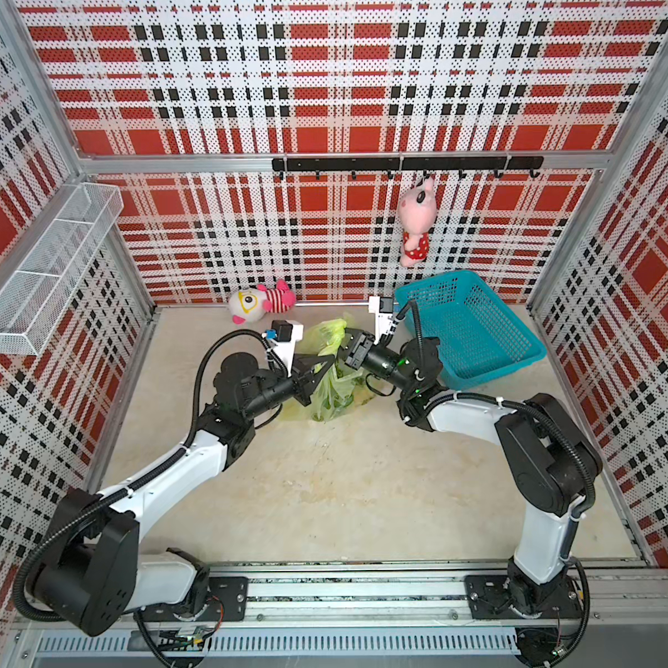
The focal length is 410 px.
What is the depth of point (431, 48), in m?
0.764
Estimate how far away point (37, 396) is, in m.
0.806
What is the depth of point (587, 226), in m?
1.017
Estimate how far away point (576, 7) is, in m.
0.719
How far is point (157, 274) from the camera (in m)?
1.186
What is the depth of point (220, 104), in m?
0.836
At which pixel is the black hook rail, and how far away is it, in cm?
(460, 165), 89.4 cm
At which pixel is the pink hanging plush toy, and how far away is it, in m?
(416, 207), 0.923 m
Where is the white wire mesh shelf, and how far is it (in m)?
(20, 321), 0.695 m
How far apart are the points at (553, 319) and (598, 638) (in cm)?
77.9
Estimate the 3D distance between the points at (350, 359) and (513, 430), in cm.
30.9
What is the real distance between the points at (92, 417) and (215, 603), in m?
0.534
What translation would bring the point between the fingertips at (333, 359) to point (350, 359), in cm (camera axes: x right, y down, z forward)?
3.1, 0.0, -1.8
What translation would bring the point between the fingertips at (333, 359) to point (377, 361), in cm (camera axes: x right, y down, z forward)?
8.2, 0.4, -0.5
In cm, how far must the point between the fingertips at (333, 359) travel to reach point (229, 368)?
21.7
